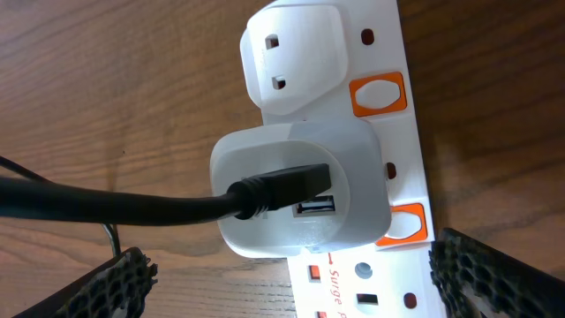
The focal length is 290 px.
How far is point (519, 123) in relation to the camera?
0.384 ft

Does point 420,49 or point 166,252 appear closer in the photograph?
point 420,49

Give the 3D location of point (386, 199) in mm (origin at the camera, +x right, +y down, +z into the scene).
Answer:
(35, 14, 94)

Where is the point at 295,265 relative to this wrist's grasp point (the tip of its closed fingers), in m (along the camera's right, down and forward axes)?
(0.008, 0.017, 0.043)

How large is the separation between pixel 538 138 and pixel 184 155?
0.183m

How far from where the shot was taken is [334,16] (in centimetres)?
11.6

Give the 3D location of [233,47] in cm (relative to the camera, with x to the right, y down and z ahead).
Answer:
(-2.7, -6.4, 16.7)

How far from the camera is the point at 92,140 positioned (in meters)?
0.225

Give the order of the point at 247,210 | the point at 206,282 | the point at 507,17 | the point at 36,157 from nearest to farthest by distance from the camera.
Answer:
the point at 247,210 → the point at 507,17 → the point at 206,282 → the point at 36,157

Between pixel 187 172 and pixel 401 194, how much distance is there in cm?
13.2

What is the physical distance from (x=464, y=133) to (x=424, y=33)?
0.158 ft

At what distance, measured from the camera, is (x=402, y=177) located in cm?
11.7

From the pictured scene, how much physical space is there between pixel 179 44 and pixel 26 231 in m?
0.253

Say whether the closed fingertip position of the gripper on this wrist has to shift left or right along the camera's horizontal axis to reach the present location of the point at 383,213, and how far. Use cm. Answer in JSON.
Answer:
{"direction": "right", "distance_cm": 3.4}

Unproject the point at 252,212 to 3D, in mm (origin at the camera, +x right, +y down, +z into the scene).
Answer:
(-6, 12, 62)

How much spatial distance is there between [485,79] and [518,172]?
4.1 cm

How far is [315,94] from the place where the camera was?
0.401ft

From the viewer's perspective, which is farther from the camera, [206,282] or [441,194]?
[206,282]

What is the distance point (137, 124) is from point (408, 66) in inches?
6.99

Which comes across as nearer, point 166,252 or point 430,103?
point 430,103

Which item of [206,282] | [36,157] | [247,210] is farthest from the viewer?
[36,157]

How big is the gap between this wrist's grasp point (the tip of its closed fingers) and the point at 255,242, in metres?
0.016

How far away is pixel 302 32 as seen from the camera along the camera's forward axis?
0.122 meters

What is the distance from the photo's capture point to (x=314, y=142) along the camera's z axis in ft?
0.307

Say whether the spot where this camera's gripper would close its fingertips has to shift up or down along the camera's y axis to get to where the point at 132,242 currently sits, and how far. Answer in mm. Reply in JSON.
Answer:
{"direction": "down", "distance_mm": 30}

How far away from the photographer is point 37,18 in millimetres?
239

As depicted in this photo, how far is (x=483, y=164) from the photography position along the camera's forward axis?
4.85 inches
